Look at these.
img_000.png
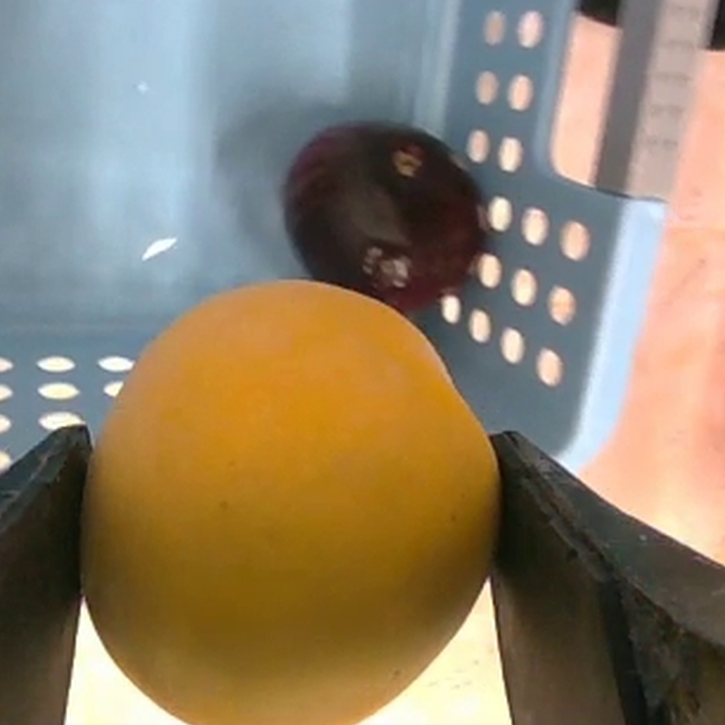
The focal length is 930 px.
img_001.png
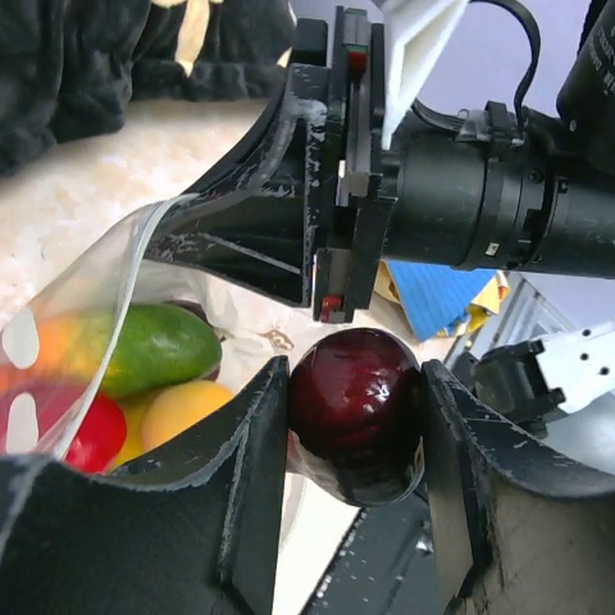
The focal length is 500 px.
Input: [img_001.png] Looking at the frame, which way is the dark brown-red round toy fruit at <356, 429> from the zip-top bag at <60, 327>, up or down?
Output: down
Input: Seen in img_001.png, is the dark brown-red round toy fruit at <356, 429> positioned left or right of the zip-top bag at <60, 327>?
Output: right
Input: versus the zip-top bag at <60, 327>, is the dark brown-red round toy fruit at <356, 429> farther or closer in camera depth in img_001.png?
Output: closer
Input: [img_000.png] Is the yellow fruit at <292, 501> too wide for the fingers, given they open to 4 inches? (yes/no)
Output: no
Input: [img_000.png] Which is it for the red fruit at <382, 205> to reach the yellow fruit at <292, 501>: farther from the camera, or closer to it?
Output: closer
